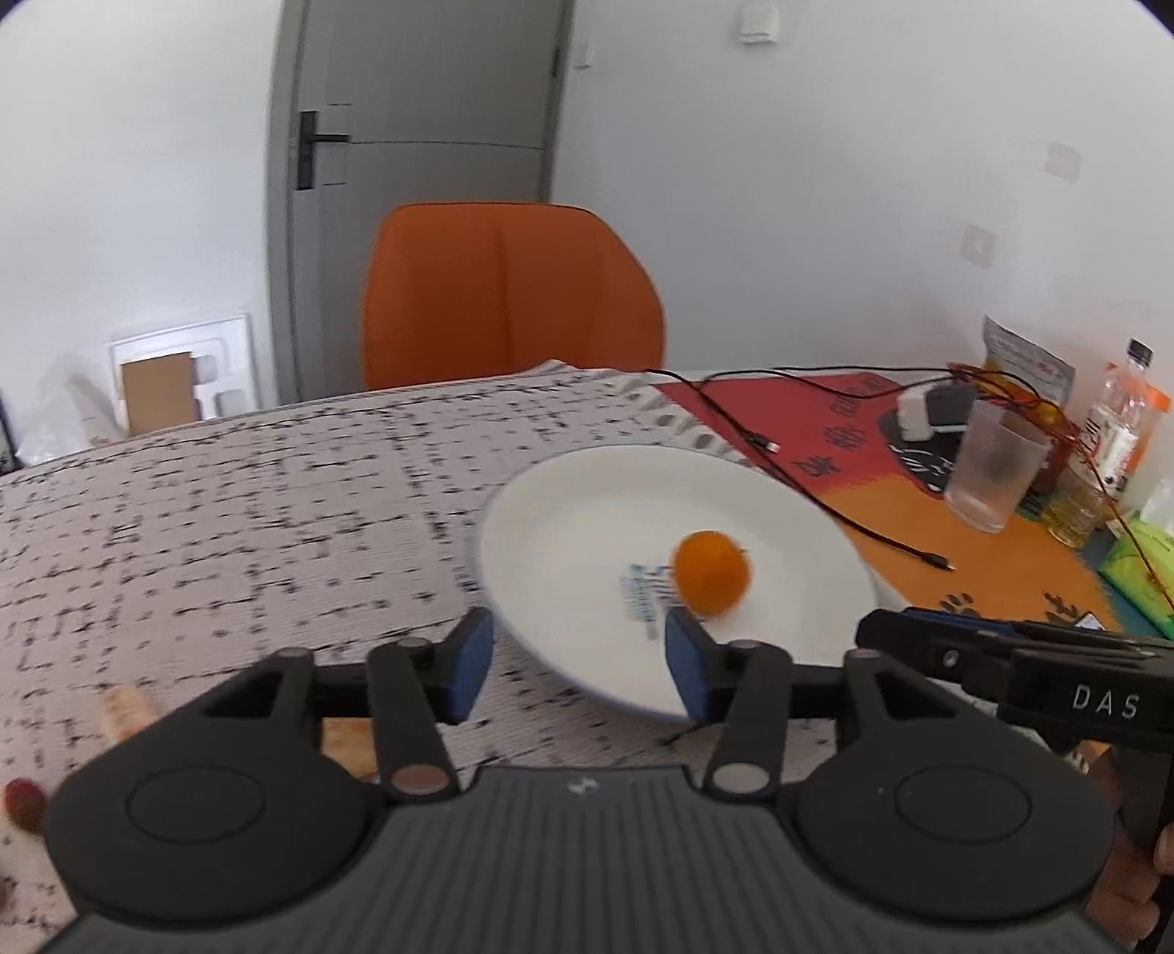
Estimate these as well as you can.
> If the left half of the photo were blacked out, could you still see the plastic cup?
Yes.
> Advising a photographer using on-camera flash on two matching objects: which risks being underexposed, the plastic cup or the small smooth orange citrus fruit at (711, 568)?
The plastic cup.
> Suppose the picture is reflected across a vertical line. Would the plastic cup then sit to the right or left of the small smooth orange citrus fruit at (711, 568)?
Left.
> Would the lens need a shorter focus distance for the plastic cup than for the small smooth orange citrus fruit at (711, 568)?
No.
